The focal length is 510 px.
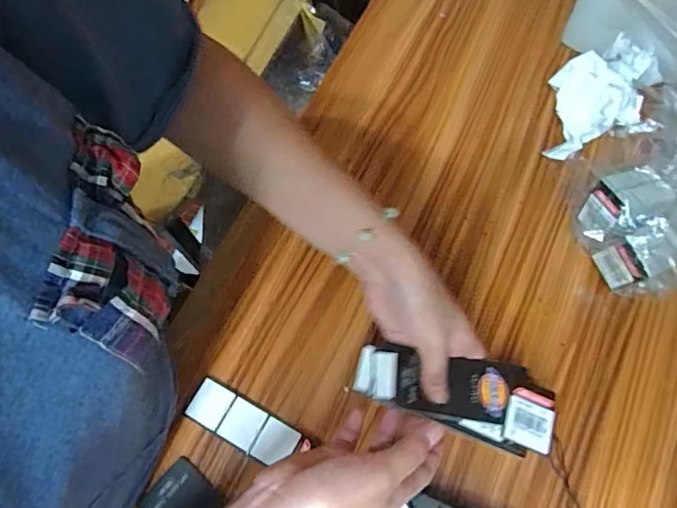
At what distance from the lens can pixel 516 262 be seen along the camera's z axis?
482 mm

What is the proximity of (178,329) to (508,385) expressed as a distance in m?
0.296

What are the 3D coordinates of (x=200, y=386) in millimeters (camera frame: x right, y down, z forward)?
(-121, 116, 445)

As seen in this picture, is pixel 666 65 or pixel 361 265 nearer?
pixel 361 265

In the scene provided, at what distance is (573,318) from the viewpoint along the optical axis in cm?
46.2

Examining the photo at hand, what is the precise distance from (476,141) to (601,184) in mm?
129

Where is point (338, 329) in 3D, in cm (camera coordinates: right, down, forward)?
(0.0, 6.9, 46.5)

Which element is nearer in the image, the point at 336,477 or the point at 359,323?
the point at 336,477

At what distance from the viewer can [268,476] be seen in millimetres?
294

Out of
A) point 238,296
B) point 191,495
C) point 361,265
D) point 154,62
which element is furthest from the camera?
point 238,296

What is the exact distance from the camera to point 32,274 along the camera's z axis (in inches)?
7.22

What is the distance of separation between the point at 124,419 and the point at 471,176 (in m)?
0.388

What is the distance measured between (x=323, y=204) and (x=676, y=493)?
36.9 centimetres

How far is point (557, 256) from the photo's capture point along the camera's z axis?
1.578 feet

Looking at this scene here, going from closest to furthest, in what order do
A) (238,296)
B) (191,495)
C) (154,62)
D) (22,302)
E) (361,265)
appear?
(22,302) < (154,62) < (361,265) < (191,495) < (238,296)

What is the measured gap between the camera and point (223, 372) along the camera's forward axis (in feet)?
1.492

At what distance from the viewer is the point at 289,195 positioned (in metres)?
0.348

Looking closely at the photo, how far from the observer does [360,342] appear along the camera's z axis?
0.460m

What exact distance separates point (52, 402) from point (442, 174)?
16.08 inches

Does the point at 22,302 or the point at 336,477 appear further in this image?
the point at 336,477

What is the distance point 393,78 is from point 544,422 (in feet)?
1.244

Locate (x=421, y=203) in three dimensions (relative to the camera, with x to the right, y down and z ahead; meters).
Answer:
(0.083, -0.051, 0.513)

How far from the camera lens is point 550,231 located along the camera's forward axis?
488 millimetres
